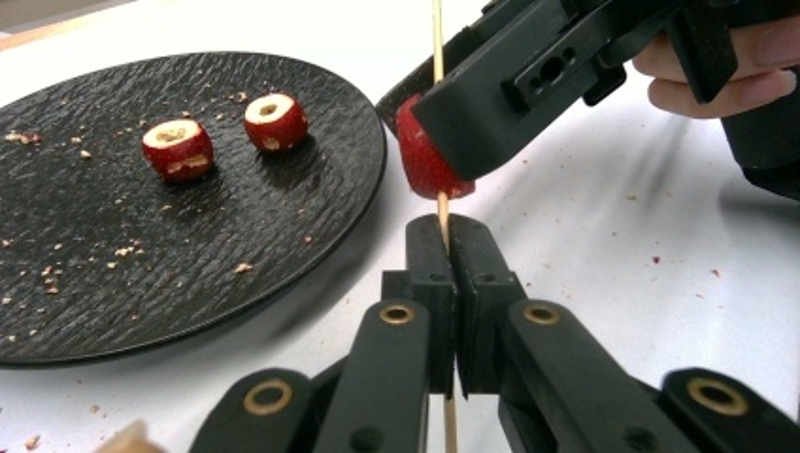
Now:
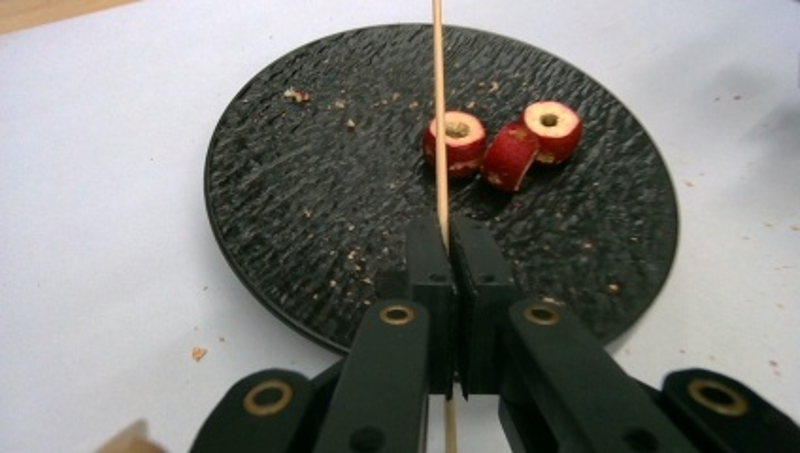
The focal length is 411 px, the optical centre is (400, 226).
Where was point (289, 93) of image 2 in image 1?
[12, 136]
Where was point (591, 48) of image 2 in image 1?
[360, 51]
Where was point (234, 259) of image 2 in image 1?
out of view
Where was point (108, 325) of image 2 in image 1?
out of view
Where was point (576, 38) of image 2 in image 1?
[348, 46]
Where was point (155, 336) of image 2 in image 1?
out of view
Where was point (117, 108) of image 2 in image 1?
out of view
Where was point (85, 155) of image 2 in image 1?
out of view
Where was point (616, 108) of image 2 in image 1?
[347, 90]
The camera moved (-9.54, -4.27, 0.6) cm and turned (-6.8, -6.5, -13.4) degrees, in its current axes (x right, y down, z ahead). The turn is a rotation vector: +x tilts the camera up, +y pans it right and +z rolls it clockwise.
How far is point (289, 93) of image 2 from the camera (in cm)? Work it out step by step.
Match in image 1: (12, 136)
Lens distortion: small
Corrected for the turn = (12, 136) rotated by (6.8, 6.5, 13.4) degrees = (111, 15)
Shift in x = 111 − 289 = -178 px
Pixels from centre = 111 − 400 = -289 px
Depth = (focal length × move right − pixels from centre × move ahead) ÷ shift = (411 × (-9.54) − (-289) × 0.6) ÷ (-178) = (-3920.94 − (-173.4)) ÷ (-178) = -3747.54 ÷ (-178) = 21.1 cm
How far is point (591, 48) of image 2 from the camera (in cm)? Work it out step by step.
Match in image 1: (360, 51)
Lens distortion: small
Corrected for the turn = (360, 51) rotated by (6.8, 6.5, 13.4) degrees = (455, -9)
Shift in x = 455 − 591 = -136 px
Pixels from centre = 455 − 400 = 55 px
Depth = (focal length × move right − pixels from centre × move ahead) ÷ shift = (411 × (-9.54) − 55 × 0.6) ÷ (-136) = (-3920.94 − 33) ÷ (-136) = -3953.94 ÷ (-136) = 29.1 cm
